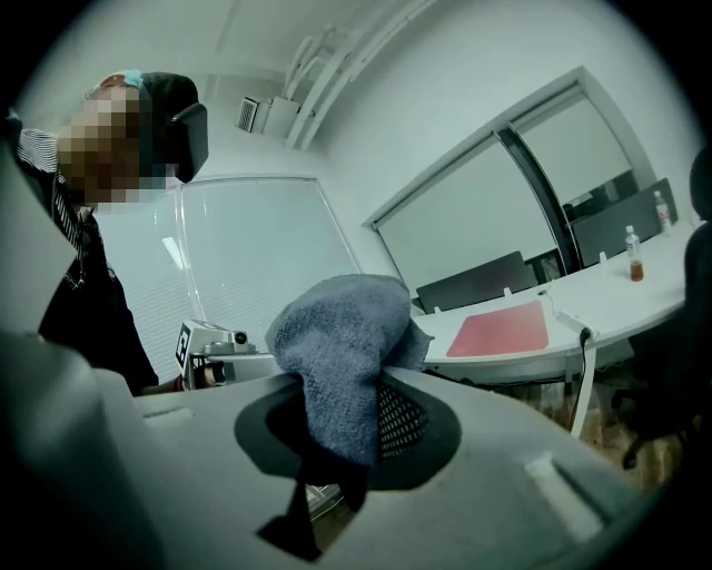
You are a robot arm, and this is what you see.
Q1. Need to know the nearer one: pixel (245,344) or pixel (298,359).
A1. pixel (298,359)

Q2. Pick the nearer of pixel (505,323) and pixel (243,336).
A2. pixel (243,336)

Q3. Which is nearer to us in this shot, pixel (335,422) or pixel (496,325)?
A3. pixel (335,422)

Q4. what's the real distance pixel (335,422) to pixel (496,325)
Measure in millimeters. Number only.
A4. 736

